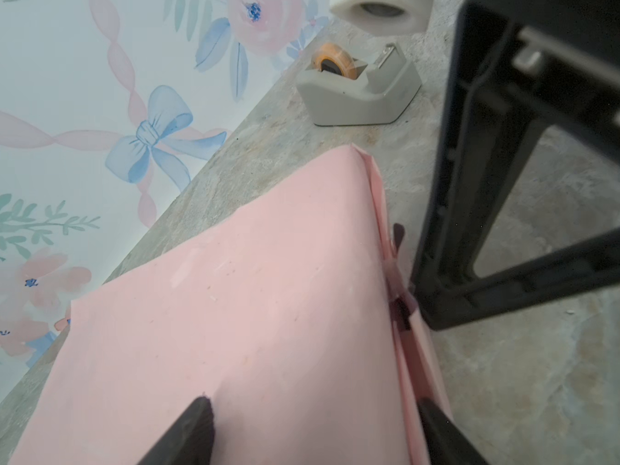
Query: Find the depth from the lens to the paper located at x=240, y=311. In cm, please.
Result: 12.1 centimetres
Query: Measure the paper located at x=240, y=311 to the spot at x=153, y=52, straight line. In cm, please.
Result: 46.6 centimetres
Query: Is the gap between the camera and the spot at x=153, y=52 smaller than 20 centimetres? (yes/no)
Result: No
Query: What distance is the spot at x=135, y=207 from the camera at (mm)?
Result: 473 millimetres
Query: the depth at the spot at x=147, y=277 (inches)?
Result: 7.4 inches
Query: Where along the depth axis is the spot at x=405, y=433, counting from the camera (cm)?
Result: 7.1 centimetres
